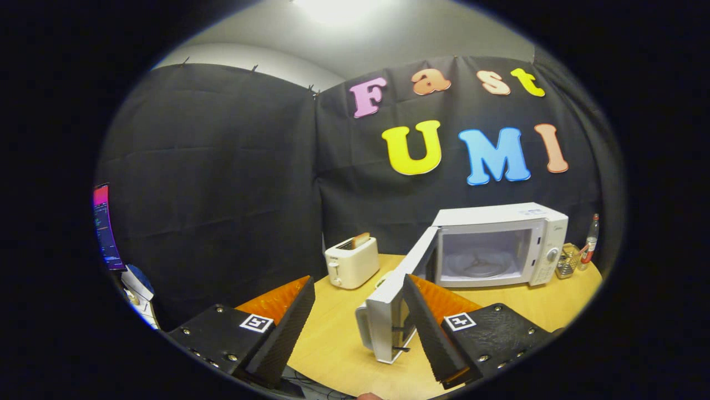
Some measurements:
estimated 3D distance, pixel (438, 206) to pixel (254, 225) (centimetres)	88
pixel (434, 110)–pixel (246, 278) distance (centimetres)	134
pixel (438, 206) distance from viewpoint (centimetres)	82
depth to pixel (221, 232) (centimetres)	62
